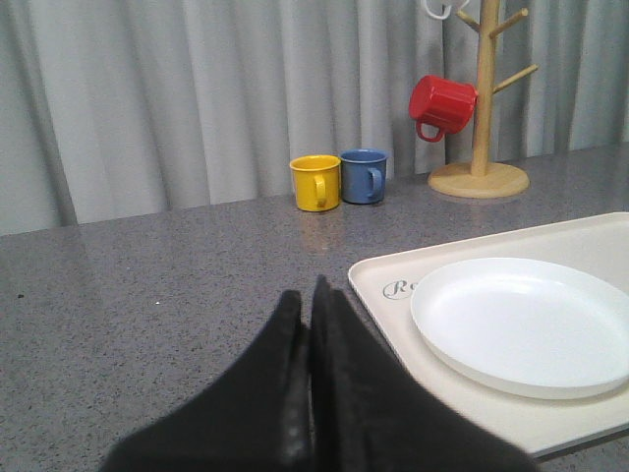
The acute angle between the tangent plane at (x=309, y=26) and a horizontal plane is 89°.
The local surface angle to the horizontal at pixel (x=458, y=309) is 1°.
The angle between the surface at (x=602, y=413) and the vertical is 88°.
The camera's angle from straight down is 66°.
